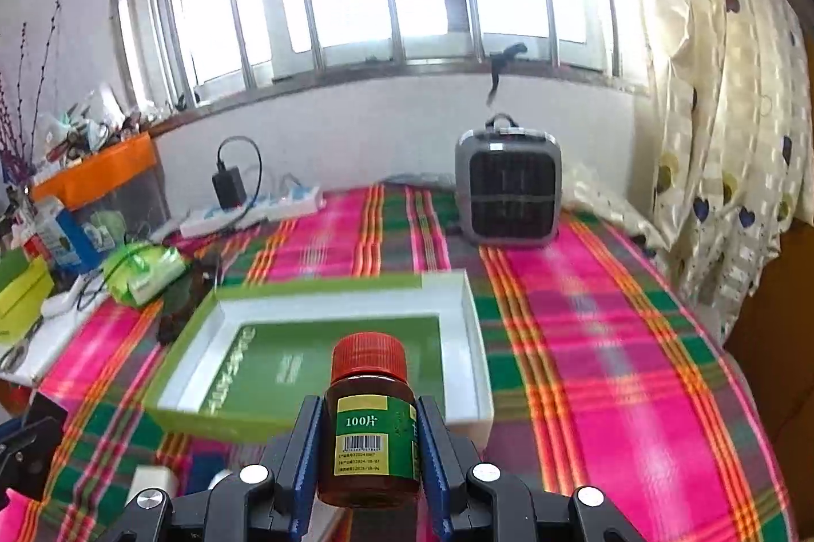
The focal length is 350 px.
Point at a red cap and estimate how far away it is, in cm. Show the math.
Pixel: (362, 350)
Endpoints: (332, 356), (405, 356)
Apparent size = 405 - 332 = 73 px
Physical size ~ 2.5 cm
Distance = focal length * physical size / apparent size = 350 * 2.5 / 73 = 12.0 cm
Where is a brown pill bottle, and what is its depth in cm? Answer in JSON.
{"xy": [369, 438], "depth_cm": 9.5}
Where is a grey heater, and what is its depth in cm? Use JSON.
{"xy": [509, 170], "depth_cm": 30.9}
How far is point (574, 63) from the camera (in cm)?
44.4
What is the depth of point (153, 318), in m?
0.364
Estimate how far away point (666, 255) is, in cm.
40.3
